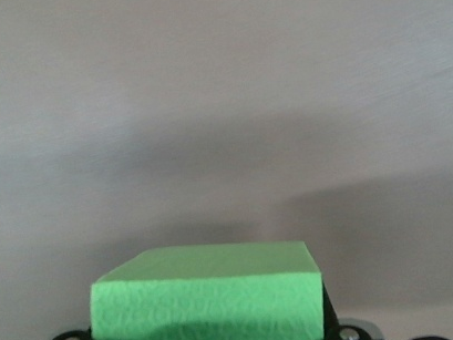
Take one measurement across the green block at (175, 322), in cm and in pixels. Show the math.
Physical size ~ 5.9 cm
Edge pixels: (92, 325), (321, 319)
Size in pixels = sqrt((321 - 92)**2 + (325 - 319)**2) = 229 px
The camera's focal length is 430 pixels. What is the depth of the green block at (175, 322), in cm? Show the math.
Depth = focal length * physical size / size in pixels = 430 * 5.9 / 229 = 11.1 cm
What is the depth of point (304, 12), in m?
0.224
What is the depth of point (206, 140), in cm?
23.7
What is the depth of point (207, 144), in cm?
23.7
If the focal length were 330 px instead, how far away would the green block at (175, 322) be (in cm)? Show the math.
Depth = focal length * physical size / size in pixels = 330 * 5.9 / 229 = 8.5 cm
